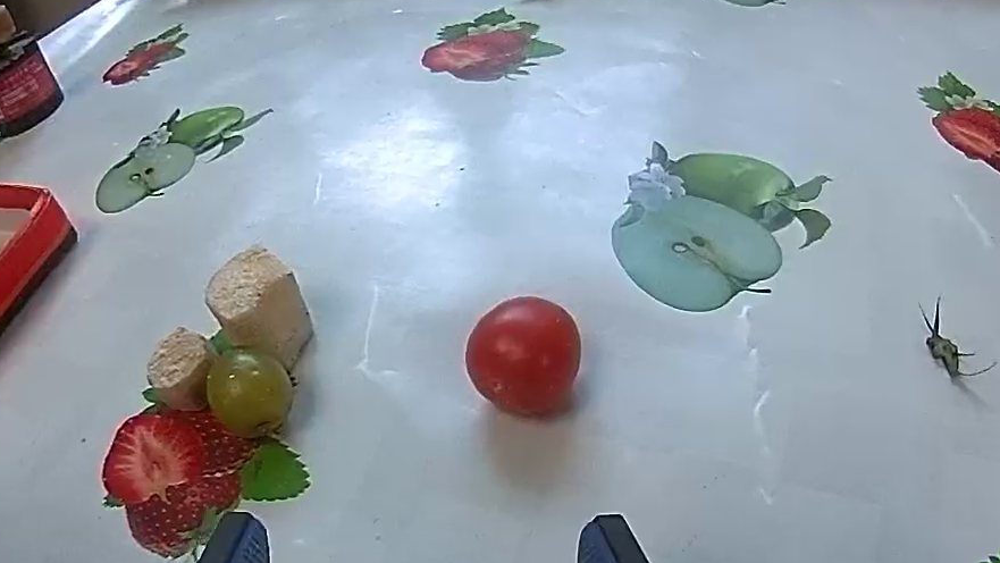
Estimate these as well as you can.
Side to side, the width of the glossy red round tomato-like fruit seen at x=523, y=352 is about 31 millimetres.
Along the camera's viewing axis, the glossy red round tomato-like fruit seen at x=523, y=352 is 181 millimetres out.
